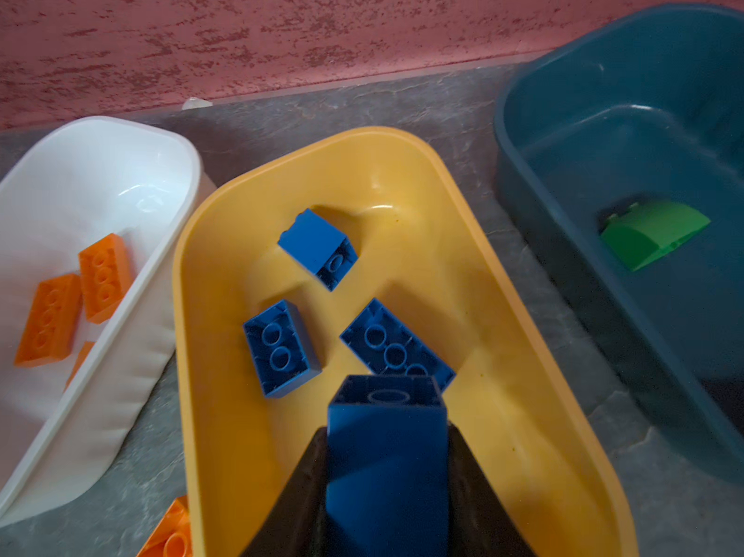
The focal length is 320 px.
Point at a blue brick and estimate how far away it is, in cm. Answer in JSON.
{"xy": [281, 349], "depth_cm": 19.4}
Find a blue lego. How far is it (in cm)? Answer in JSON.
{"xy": [387, 421], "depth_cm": 8.2}
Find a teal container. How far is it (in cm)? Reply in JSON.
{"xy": [681, 107], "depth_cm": 22.1}
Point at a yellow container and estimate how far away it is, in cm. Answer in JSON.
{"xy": [369, 177], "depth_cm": 22.1}
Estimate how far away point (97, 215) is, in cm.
28.2
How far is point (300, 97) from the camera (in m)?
0.31
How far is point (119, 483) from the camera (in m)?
0.20
